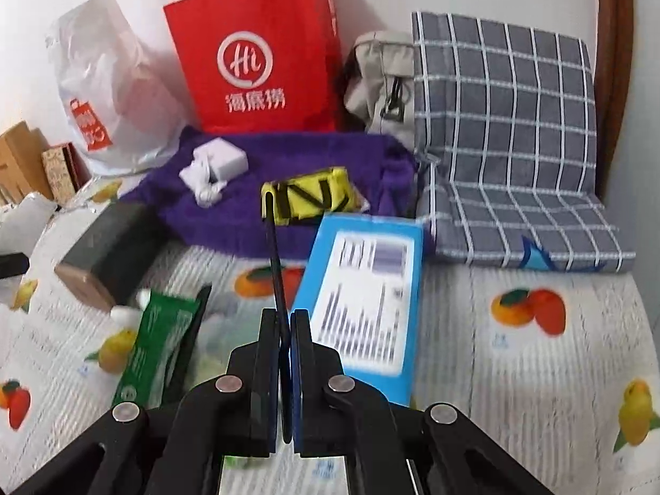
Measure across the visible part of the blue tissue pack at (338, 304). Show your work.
True size ≈ 8.9 cm
Opposite edges: (294, 300), (420, 314)
Size in pixels = sqrt((420 - 294)^2 + (314 - 300)^2) = 127 px
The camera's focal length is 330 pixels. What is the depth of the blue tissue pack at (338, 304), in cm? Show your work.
Depth = focal length * true size / size in pixels = 330 * 8.9 / 127 = 23.1 cm
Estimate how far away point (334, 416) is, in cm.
7.1
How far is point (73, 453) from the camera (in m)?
0.048
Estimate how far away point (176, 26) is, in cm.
40.8
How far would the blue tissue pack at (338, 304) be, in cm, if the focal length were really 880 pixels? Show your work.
Depth = focal length * true size / size in pixels = 880 * 8.9 / 127 = 61.7 cm
